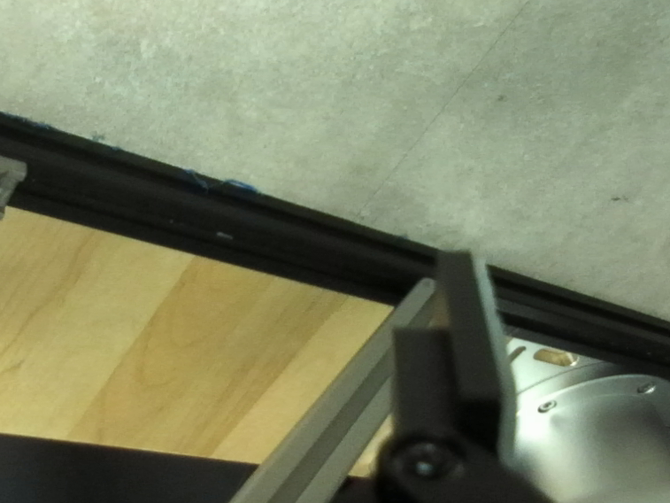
When the spot at 630,238 and the spot at 50,164 are compared by camera distance, the farther is the spot at 630,238.
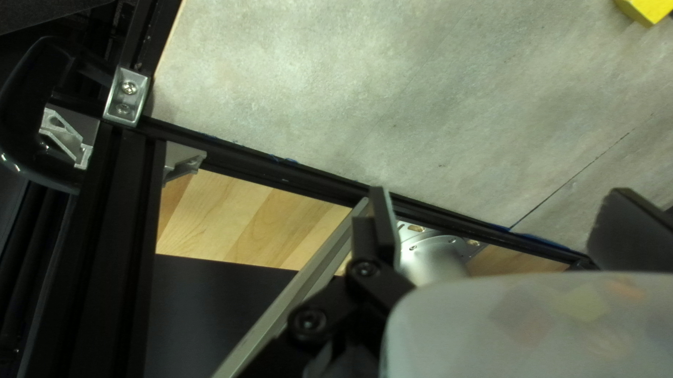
When the spot at 564,33 and the spot at 178,305 are compared by camera distance, the farther is the spot at 178,305.
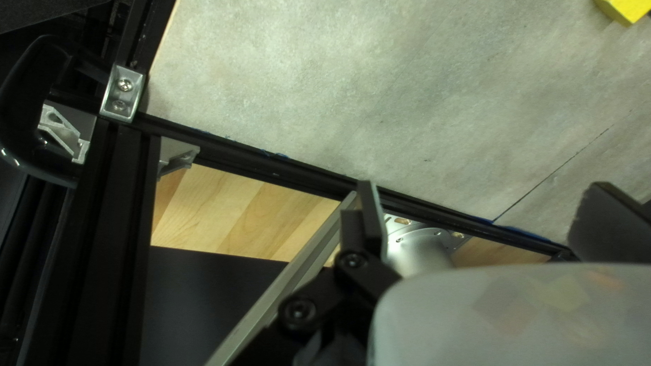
When the spot at 489,202 and the spot at 513,108 are compared by camera distance, the farther is the spot at 489,202.
